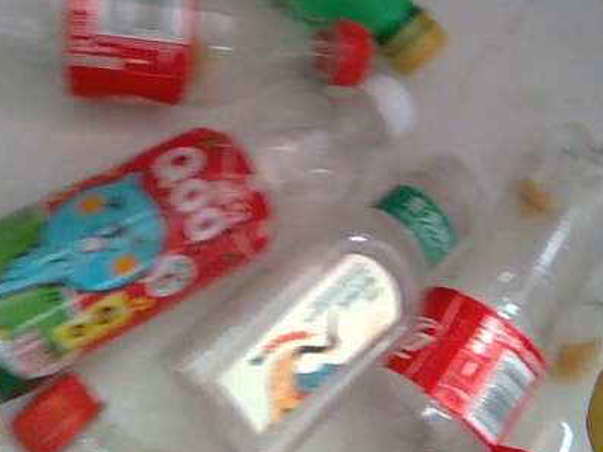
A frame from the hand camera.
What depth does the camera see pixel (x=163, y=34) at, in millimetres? 216 mm from the camera.
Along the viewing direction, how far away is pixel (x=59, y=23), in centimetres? 20.5 cm or so.
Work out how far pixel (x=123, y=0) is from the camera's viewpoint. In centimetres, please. Approximately 20.9 cm.
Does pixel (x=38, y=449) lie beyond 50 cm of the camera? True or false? false
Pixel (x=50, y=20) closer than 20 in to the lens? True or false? true
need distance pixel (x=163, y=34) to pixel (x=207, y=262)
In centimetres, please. 8.7 cm
